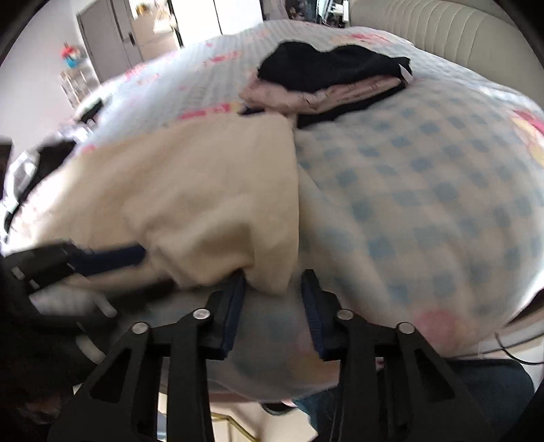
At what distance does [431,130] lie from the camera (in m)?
0.14

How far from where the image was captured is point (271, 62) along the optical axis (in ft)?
0.72

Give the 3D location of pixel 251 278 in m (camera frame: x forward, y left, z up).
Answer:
(0.124, 0.012, -0.035)

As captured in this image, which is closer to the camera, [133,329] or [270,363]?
[133,329]

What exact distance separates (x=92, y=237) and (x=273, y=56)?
317 millimetres

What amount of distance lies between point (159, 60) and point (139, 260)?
1.29 meters

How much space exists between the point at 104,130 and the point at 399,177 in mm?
673

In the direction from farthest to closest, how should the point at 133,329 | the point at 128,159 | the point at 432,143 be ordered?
the point at 128,159, the point at 432,143, the point at 133,329

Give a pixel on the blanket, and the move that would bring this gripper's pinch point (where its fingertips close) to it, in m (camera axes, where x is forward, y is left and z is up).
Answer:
(425,176), offset (-0.004, -0.117, 0.071)

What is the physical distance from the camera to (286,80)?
0.22 metres

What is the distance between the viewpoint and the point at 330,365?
0.337ft

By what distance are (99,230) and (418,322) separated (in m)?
0.27

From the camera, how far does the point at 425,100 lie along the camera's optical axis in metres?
0.16

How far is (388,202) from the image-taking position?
0.13 meters

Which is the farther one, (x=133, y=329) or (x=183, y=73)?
(x=183, y=73)

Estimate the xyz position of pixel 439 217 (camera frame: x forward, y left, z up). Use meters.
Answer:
(0.109, -0.115, 0.003)

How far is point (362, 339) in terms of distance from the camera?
0.06 meters

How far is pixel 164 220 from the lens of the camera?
14.8 centimetres
